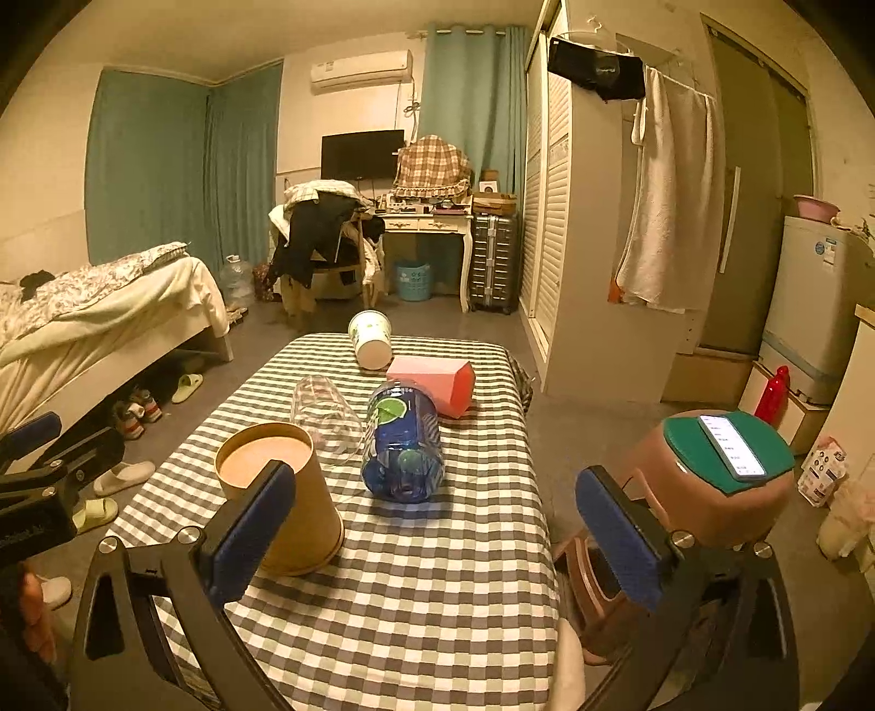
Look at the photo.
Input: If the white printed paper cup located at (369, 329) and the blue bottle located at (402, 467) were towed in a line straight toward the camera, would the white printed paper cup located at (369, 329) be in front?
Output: No.
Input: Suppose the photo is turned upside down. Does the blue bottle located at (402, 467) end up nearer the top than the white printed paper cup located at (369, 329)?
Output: Yes.
